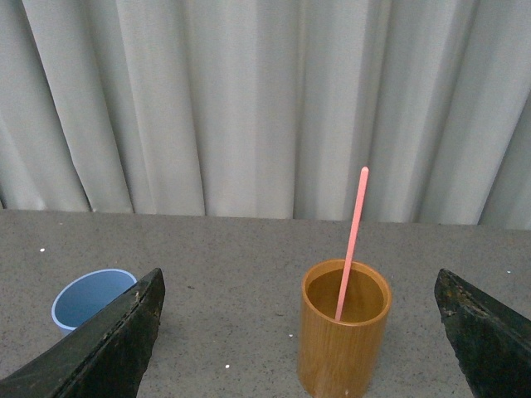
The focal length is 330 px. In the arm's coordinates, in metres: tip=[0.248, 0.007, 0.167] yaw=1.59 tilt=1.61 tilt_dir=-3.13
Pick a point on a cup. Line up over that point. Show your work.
Cup: at (338, 351)
Spot straight below the gripper: below the picture
Offset right in the picture ≈ 0.049 m
Offset up in the picture ≈ 0.116 m
Picture right, in the arm's axes = (cos(yaw), sin(yaw)) = (cos(1.59), sin(1.59)) = (-0.019, 1.000)
Picture up, in the arm's axes = (-sin(yaw), cos(yaw)) = (-1.000, -0.019)
Move = offset right × picture right + offset up × picture up = 0.049 × (-0.019, 1.000) + 0.116 × (-1.000, -0.019) = (-0.117, 0.047) m
Target = tip + move = (0.248, 0.007) + (-0.117, 0.047) = (0.131, 0.054) m
Distance to move = √((-0.117)² + 0.047²) = 0.126 m
Lined up already (within 0.02 m)? 0.126 ≥ 0.02, so no
